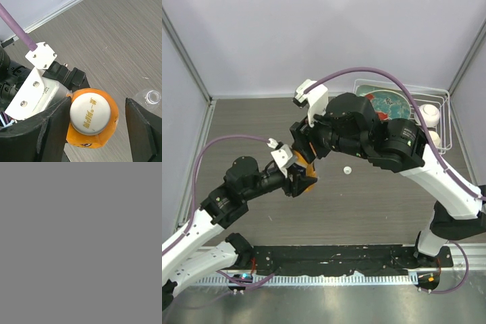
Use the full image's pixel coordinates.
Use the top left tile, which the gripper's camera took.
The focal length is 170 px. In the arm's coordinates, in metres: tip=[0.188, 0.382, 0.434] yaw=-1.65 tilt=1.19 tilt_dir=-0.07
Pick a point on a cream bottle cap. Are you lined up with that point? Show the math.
Cream bottle cap: at (90, 113)
Going straight down, the gripper lands at: (95, 100)
Offset right in the picture ≈ -0.003 m
Offset up in the picture ≈ -0.012 m
Picture right, in the arm's axes = (cos(yaw), sin(yaw)) = (cos(-1.65), sin(-1.65)) = (-0.079, -0.997)
Picture up, in the arm's axes = (-sin(yaw), cos(yaw)) = (0.997, -0.079)
Move = offset right × picture right + offset up × picture up = -0.003 × (-0.079, -0.997) + (-0.012) × (0.997, -0.079) = (-0.012, 0.004) m
New position = tip + move = (0.188, 0.382) + (-0.012, 0.004) = (0.176, 0.386) m
Distance to move = √((-0.012)² + 0.004²) = 0.013 m
Lined up (within 0.02 m)? 0.013 < 0.02, so yes
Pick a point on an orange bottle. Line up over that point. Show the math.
Orange bottle: at (108, 129)
Going straight down, the gripper lands at: (95, 100)
Offset right in the picture ≈ 0.012 m
Offset up in the picture ≈ -0.024 m
Picture right, in the arm's axes = (cos(yaw), sin(yaw)) = (cos(-1.65), sin(-1.65)) = (-0.079, -0.997)
Picture up, in the arm's axes = (-sin(yaw), cos(yaw)) = (0.997, -0.079)
Move = offset right × picture right + offset up × picture up = 0.012 × (-0.079, -0.997) + (-0.024) × (0.997, -0.079) = (-0.025, -0.010) m
New position = tip + move = (0.188, 0.382) + (-0.025, -0.010) = (0.163, 0.372) m
Distance to move = √((-0.025)² + (-0.010)²) = 0.027 m
Lined up to begin with (within 0.02 m)? 0.027 ≥ 0.02, so no
